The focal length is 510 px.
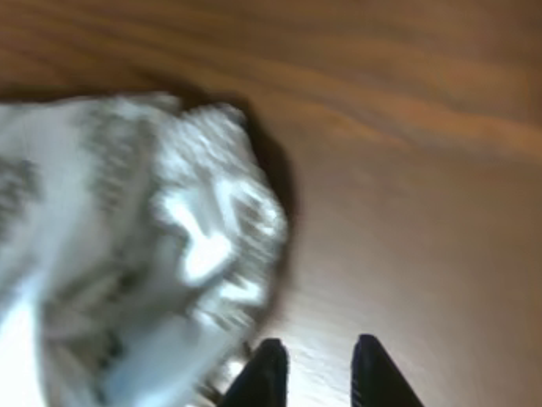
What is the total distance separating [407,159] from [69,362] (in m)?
0.176

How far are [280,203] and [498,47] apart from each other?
13.0 cm

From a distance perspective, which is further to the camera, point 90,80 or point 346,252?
point 90,80

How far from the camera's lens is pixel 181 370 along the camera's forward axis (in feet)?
0.777

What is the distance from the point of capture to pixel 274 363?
3.23 inches

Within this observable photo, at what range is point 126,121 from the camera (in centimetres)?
26.2

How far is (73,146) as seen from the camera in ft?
0.850

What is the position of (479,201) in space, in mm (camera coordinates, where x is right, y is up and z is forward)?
(98, 1, 231)

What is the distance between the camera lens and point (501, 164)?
0.746 ft

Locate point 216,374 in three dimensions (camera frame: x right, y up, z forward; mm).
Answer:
(-25, -81, 246)

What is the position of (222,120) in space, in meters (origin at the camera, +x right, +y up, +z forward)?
(-0.024, 0.042, 0.256)

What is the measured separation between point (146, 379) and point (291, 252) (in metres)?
0.090

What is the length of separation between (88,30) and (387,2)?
17.4 cm

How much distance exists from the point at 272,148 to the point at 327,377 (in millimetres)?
121

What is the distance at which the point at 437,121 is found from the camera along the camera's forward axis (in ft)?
0.779

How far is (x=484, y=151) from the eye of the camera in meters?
0.230

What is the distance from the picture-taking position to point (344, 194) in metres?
0.254

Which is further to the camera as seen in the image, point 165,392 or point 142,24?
point 142,24

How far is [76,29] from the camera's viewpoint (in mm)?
308

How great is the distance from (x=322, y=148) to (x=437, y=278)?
8.6 centimetres

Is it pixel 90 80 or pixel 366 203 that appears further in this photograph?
pixel 90 80
